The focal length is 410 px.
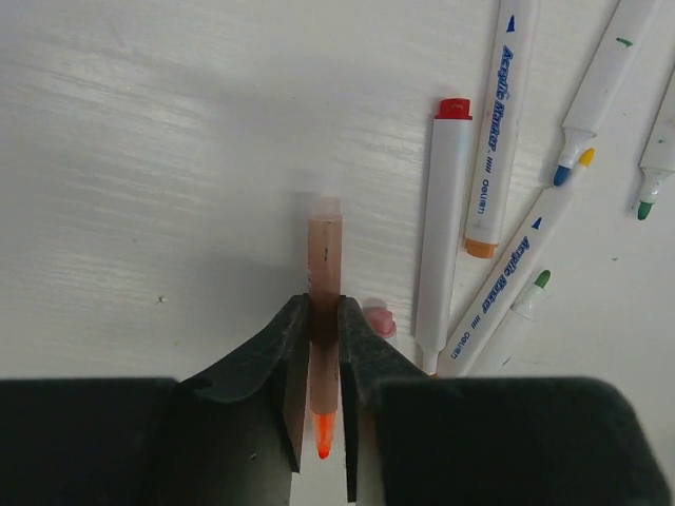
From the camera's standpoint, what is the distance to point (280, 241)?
14.7 centimetres

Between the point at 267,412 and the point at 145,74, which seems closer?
the point at 267,412

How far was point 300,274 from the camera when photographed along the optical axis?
152mm

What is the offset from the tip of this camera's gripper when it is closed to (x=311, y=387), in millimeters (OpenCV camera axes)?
(-5, 31, 3)

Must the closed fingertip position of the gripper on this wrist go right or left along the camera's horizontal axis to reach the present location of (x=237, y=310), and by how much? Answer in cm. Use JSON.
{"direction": "left", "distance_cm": 3.2}

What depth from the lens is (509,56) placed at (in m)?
0.136

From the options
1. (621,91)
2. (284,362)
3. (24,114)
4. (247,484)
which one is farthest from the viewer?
(621,91)

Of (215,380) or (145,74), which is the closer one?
(215,380)

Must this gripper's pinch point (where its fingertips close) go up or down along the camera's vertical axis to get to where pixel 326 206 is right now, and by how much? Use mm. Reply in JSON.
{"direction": "up", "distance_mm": 35}

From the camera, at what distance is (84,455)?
0.030 metres

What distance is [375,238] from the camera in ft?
0.501

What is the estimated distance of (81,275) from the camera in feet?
0.456

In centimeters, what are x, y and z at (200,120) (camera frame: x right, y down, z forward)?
(-4.4, -4.4, 13.1)

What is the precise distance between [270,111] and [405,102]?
0.149ft

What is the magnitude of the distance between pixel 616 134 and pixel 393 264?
9.9cm

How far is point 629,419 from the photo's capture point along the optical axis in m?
0.032

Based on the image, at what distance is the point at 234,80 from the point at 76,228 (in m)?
0.071

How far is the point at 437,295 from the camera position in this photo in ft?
0.520

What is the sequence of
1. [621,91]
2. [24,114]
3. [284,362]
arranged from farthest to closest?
[621,91], [24,114], [284,362]

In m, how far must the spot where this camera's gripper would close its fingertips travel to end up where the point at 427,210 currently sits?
0.051

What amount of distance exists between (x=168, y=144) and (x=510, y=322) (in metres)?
0.143

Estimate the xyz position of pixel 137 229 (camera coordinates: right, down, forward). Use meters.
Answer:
(-0.068, -0.010, 0.138)

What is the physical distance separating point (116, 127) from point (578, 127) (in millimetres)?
157

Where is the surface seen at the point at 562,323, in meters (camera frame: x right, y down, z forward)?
(0.097, 0.028, 0.179)

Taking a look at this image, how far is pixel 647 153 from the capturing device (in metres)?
0.159

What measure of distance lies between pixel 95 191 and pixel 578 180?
170mm
